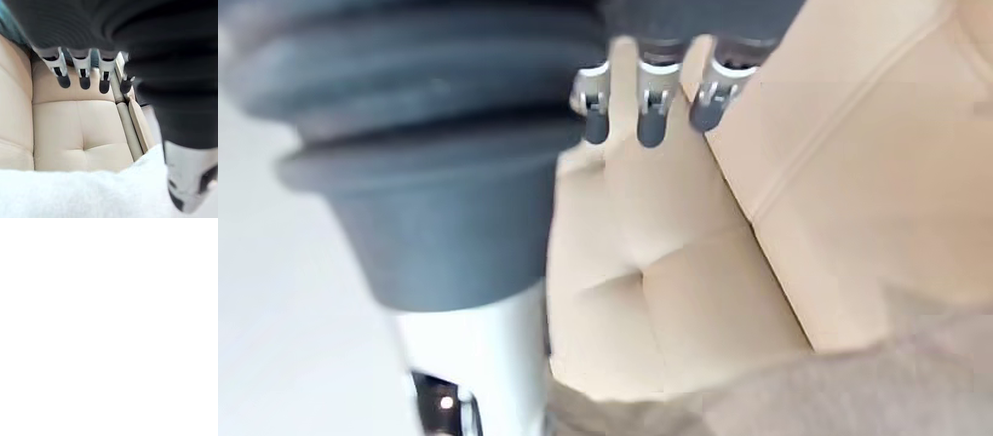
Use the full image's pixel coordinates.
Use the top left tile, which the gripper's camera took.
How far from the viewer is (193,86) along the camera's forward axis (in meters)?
0.059

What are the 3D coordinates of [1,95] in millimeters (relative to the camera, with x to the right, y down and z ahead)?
(-288, -36, 355)

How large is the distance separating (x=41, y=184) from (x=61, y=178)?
0.035 feet

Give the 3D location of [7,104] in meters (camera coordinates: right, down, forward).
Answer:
(-0.284, -0.012, 0.373)

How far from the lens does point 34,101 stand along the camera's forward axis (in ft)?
1.736

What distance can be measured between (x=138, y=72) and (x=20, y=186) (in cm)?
8.5

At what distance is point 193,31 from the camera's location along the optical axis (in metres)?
0.048

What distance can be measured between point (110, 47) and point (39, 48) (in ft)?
0.149

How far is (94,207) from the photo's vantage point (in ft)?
0.243

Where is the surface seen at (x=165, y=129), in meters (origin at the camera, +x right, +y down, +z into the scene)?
(0.029, 0.011, 0.073)

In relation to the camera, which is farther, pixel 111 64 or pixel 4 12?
pixel 4 12

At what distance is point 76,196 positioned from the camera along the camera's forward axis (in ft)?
0.244

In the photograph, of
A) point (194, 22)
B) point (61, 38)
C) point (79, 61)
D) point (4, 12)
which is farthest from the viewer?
point (4, 12)

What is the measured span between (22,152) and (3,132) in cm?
9.2

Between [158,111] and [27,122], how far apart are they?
499mm

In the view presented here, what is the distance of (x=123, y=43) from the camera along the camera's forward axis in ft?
0.202

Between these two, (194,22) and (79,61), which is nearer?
(194,22)

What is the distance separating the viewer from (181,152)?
7.4 centimetres

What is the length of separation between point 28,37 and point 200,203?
0.478 ft

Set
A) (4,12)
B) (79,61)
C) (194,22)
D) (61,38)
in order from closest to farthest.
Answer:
1. (194,22)
2. (61,38)
3. (79,61)
4. (4,12)

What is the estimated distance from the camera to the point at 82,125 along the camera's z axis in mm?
561

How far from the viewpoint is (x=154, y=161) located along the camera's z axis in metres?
0.101
